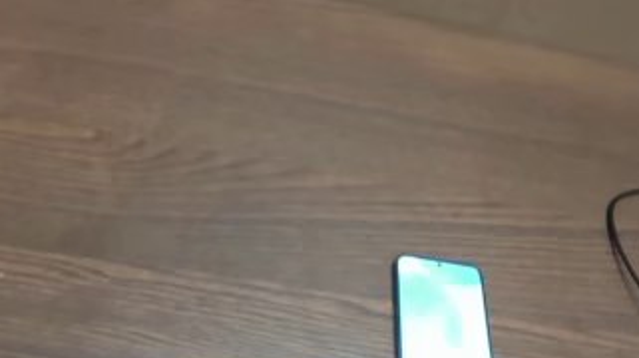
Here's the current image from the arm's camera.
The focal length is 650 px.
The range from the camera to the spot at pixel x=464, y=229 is five hundred seventy-eight millimetres.
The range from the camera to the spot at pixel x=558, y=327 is five hundred thirty-eight millimetres.
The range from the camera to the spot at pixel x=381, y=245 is five hundred forty-four millimetres.
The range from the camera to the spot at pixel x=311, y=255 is five hundred twenty-two millimetres.
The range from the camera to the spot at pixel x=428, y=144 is six hundred thirty-two millimetres.
